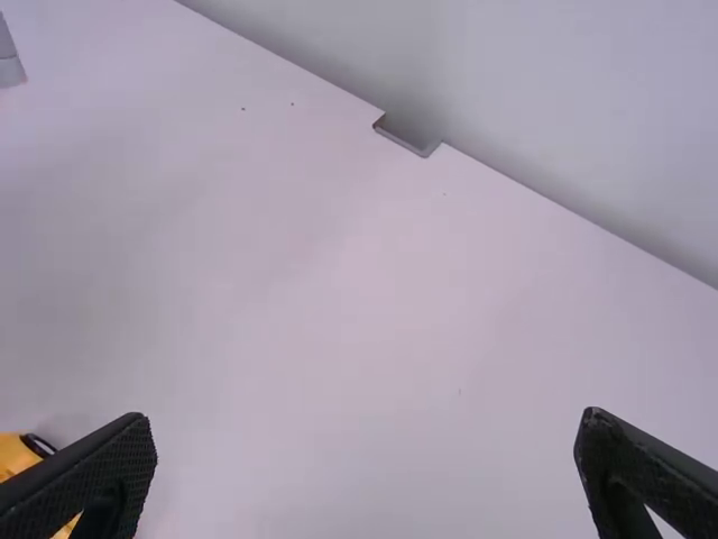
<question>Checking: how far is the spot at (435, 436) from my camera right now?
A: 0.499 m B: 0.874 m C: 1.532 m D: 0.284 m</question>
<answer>D</answer>
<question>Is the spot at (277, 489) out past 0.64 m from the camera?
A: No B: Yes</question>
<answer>A</answer>
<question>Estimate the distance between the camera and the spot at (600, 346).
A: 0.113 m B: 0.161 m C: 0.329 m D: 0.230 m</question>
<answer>C</answer>
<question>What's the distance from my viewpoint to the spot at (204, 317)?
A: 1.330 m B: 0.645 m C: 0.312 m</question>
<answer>C</answer>
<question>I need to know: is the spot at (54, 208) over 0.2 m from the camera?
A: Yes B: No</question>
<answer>A</answer>
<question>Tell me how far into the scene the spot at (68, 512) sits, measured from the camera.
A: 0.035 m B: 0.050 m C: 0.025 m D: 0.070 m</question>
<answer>D</answer>
